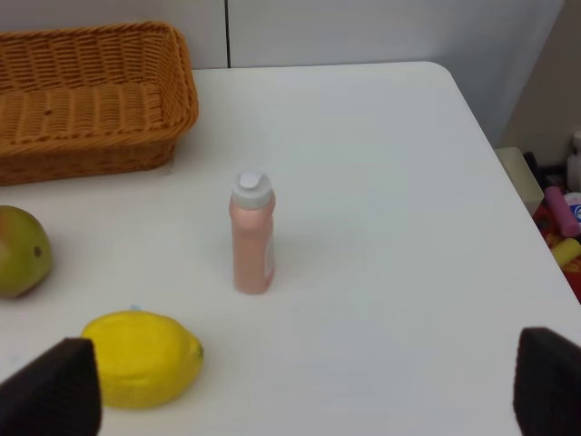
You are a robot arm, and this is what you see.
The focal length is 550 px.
How should I move, left or right, to get my gripper in line with the green-red pear near <20, 250>?
left
How long is a straight line from the fingertips to the yellow lemon near <146, 357>?
25.5 centimetres
Forward gap along the tool axis between gripper tips and the green-red pear near <20, 250>?
27.2 centimetres
What's the approach distance from the fingertips to the pink bottle near <252, 234>?
27.4 centimetres
You're trying to reach the pink bottle near <252, 234>. Move left or right?
left
